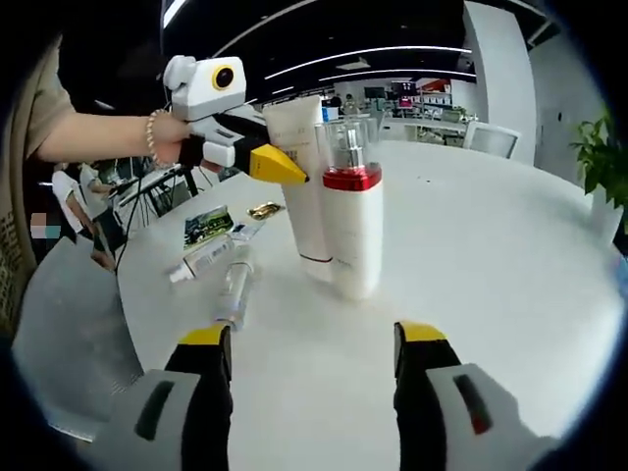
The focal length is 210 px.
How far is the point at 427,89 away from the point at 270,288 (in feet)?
20.149

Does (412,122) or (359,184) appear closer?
(359,184)

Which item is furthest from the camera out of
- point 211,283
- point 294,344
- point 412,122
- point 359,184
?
point 412,122

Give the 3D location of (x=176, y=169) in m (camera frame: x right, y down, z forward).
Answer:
(-0.468, -0.228, 0.576)

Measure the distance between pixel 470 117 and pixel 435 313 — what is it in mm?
5237

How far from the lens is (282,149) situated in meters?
0.162

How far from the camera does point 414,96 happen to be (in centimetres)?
356.1

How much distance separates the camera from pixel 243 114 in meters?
0.188

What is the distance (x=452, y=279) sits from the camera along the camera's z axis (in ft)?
0.621

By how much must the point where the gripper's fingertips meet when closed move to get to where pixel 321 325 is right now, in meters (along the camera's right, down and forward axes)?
(-0.002, 0.030, 0.054)

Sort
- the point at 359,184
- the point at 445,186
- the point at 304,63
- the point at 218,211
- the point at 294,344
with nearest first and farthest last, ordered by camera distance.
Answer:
the point at 359,184
the point at 294,344
the point at 445,186
the point at 218,211
the point at 304,63

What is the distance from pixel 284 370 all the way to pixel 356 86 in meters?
6.062

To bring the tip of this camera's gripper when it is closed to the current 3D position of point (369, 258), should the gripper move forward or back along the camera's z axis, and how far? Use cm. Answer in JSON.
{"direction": "forward", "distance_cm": 3.7}

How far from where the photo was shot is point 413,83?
3330 mm

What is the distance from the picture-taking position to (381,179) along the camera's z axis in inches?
5.68

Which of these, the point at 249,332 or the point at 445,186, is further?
the point at 445,186

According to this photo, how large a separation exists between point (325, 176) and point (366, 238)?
0.184 ft

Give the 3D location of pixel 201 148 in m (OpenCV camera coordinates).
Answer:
(-0.105, -0.082, 0.164)

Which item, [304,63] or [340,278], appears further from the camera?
[304,63]

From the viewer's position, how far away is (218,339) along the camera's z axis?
3.36 inches

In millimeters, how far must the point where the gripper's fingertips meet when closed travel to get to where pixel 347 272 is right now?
60

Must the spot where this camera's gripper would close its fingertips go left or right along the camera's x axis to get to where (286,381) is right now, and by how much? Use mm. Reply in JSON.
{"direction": "left", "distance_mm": 32}

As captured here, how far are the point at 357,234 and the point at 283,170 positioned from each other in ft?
0.249

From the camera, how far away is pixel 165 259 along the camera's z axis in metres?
0.329

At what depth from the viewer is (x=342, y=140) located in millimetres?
127

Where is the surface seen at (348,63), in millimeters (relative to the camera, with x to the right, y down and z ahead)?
(1010, -4691, 4109)

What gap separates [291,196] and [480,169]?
2.116 feet
